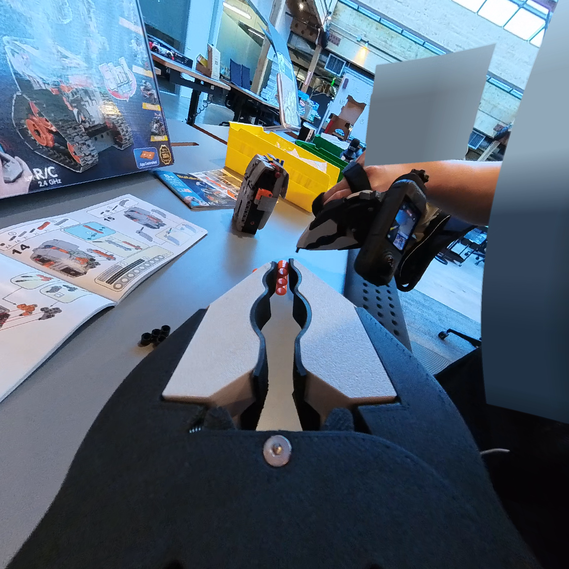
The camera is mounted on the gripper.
I want to know how far the surface at (472, 387) is from the camera. (in cm) Roughly is fine.

around 24 cm

Which is the more faraway one, the surface at (135, 209) or the surface at (302, 522)?

the surface at (135, 209)

Let me know the depth of the surface at (92, 394). (in cm) Roughly is fine.

around 16 cm

Measure the surface at (251, 250) to the surface at (96, 76), straight line. (in cm) Roughly is fine.

around 28 cm

